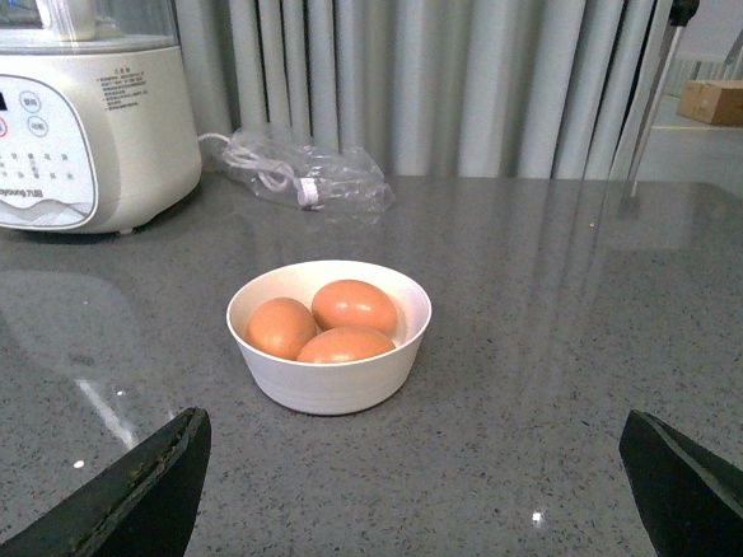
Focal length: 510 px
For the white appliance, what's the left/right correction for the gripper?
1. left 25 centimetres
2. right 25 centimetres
1
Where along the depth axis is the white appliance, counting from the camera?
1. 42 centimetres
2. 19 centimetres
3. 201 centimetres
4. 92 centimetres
1
